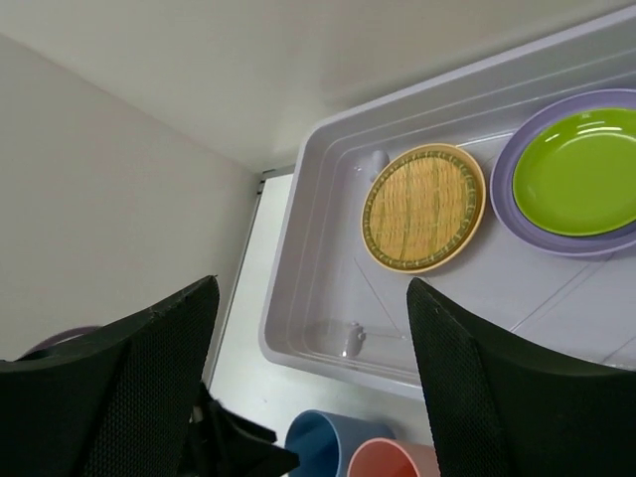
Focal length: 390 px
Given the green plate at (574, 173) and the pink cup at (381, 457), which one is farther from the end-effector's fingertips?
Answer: The green plate.
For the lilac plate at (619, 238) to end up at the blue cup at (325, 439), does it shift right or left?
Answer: Left.
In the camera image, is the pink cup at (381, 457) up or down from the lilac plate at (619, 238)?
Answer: Down.
